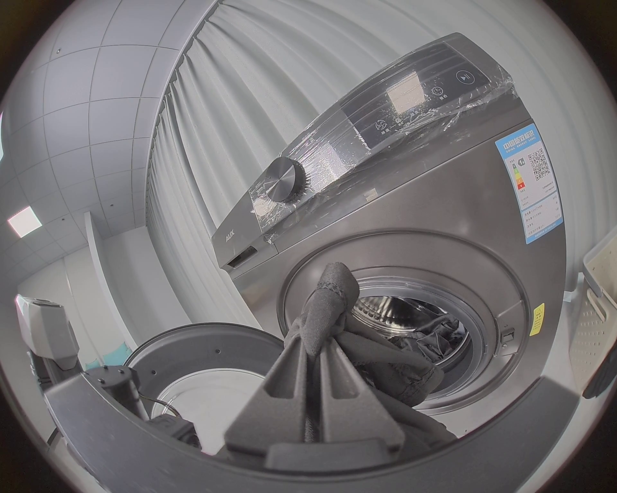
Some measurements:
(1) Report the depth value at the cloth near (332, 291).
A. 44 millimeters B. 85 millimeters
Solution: B
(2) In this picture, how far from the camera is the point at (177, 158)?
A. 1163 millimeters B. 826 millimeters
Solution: A
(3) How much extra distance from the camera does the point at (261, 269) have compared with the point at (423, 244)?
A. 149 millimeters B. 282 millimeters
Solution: A
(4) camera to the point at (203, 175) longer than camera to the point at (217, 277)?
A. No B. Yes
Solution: A
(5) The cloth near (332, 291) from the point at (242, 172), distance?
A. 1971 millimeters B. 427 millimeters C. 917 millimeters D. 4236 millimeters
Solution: C
